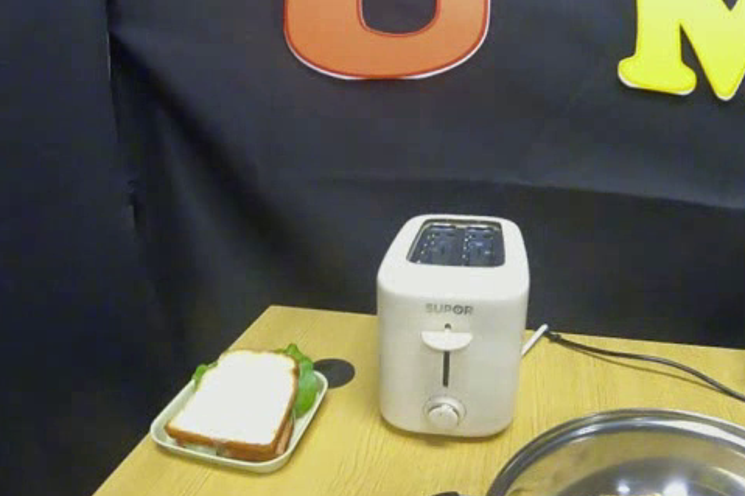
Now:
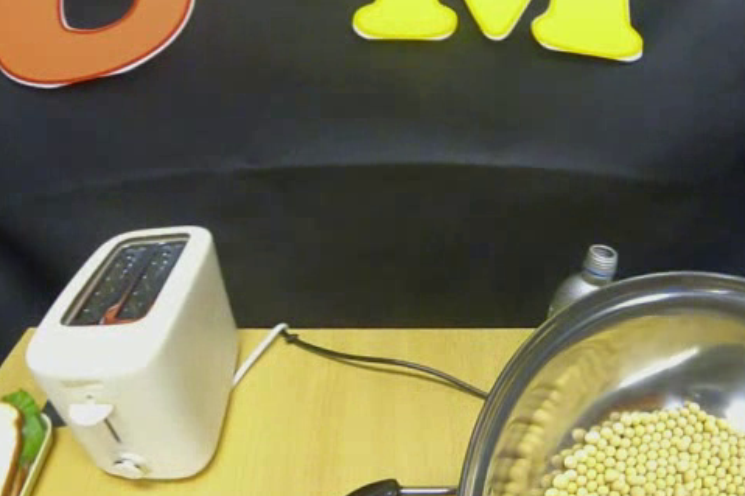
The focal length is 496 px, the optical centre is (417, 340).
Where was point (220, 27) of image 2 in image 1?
[499, 52]
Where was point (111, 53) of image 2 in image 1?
[409, 59]
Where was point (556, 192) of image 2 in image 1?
out of view
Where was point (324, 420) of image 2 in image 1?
[600, 404]
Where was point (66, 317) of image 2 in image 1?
[410, 259]
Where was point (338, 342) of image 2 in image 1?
[598, 344]
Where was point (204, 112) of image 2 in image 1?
[486, 127]
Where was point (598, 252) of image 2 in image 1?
out of view
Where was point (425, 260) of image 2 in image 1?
[659, 287]
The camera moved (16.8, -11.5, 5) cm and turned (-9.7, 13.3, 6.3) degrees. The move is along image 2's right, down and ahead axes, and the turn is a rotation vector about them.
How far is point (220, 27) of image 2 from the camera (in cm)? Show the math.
In image 1: (499, 52)
Lens distortion: too large to triangulate
Depth by eye: about 42.5 cm
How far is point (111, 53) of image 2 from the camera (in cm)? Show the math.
In image 1: (409, 59)
Lens distortion: too large to triangulate
Depth by eye: about 40.6 cm
